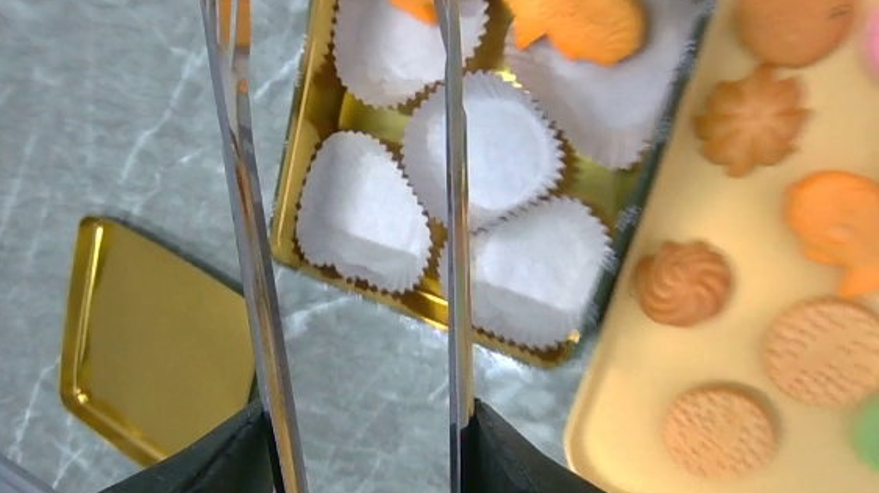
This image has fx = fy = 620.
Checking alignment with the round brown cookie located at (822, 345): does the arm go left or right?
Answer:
right
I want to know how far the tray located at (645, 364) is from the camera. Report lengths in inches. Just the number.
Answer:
12.1
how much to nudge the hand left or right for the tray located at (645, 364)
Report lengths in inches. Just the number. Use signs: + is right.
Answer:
+5.2
